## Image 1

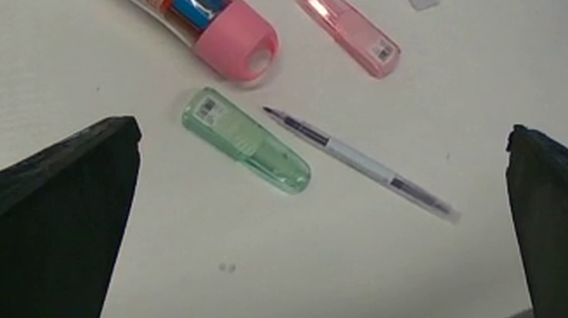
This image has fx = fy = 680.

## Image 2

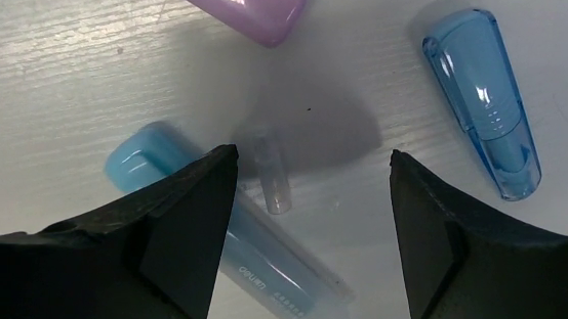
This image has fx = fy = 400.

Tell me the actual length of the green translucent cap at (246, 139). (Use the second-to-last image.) Approx. 3.4 inches.
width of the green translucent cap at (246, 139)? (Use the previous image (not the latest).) Approx. 1.0 inches.
